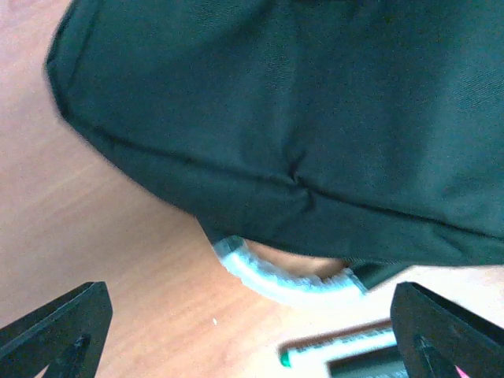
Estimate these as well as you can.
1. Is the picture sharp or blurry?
Somewhat blurry
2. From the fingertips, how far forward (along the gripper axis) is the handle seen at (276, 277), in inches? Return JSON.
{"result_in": 4.1}
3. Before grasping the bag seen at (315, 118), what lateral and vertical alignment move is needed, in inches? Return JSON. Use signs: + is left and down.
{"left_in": -1.3, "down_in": -1.5}
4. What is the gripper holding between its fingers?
Nothing, it looks open
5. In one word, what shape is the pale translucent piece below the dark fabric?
Curved
